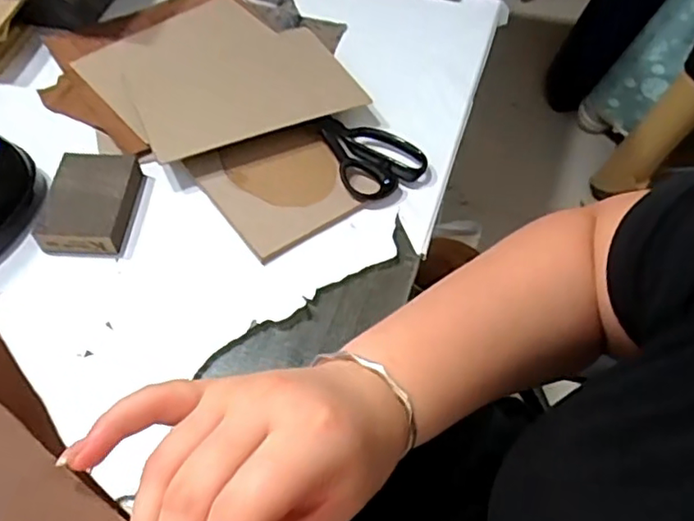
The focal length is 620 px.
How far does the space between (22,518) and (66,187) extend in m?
0.39

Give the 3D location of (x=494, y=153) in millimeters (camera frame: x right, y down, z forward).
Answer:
(389, -281, 1647)

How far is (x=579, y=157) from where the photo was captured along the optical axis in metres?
1.69

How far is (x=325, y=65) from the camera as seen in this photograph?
672 millimetres

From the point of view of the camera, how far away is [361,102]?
2.051 feet

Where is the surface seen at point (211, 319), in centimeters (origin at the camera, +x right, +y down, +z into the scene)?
(-11.0, 4.8, 50.0)

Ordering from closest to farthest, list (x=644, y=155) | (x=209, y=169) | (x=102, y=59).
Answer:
(x=209, y=169), (x=102, y=59), (x=644, y=155)

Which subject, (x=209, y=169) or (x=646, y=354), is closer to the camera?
(x=646, y=354)

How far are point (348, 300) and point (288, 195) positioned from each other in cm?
12.5

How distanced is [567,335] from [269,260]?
261 millimetres

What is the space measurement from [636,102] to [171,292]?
1396 mm

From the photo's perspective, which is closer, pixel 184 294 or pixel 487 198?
pixel 184 294

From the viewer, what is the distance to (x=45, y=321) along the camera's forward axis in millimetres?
495

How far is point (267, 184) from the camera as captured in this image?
57.9 centimetres

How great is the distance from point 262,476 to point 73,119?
0.54m

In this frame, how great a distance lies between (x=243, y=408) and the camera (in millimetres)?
242

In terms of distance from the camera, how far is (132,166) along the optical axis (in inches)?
22.47

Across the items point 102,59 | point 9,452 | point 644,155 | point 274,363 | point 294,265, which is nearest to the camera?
point 9,452

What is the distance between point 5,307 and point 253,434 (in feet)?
1.17

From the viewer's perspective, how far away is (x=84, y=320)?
0.50 metres

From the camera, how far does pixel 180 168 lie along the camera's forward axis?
1.919 feet

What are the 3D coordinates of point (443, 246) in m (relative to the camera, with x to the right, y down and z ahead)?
(0.138, -0.020, 0.886)

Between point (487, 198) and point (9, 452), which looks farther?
point (487, 198)
